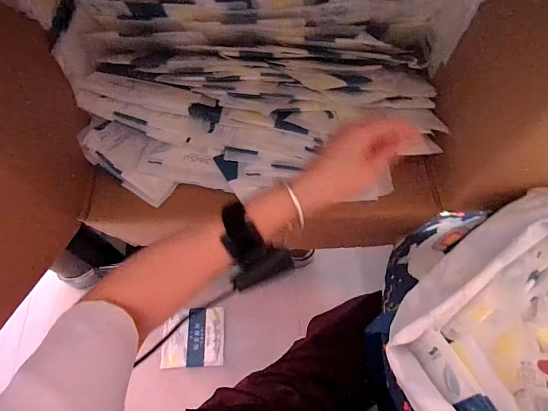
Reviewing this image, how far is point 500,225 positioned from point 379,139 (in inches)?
7.29

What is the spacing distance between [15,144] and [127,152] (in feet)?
0.48

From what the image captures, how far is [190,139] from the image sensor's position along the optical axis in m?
0.51

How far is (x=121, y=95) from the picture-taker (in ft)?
1.61

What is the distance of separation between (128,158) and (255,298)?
2.204 ft

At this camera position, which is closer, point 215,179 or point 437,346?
point 437,346

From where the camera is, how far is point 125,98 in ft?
1.62

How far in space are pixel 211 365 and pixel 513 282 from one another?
814 mm

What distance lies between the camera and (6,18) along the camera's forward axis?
0.36 meters

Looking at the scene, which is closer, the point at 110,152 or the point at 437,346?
the point at 437,346

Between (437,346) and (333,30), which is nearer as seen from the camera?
(437,346)

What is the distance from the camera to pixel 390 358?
0.35 meters

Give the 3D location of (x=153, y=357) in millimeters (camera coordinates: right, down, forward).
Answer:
(-321, 406, 915)

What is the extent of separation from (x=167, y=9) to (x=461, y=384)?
57.9 centimetres

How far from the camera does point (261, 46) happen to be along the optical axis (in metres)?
0.50

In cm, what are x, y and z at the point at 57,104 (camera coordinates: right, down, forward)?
(-28.1, -13.1, 44.4)

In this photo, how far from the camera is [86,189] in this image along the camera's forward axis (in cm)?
50.5

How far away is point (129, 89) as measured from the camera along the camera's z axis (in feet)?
1.61

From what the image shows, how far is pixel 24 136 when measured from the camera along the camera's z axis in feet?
1.28

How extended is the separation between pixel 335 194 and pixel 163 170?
27.2 cm

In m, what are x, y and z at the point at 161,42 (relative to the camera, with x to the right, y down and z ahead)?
(-0.160, -0.232, 0.488)
